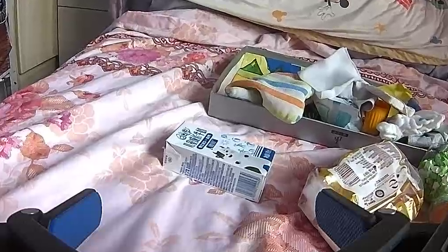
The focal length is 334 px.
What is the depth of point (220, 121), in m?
0.47
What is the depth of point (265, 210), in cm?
31.8
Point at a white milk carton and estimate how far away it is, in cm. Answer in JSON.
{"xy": [218, 158], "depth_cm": 33.8}
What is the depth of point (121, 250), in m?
0.25
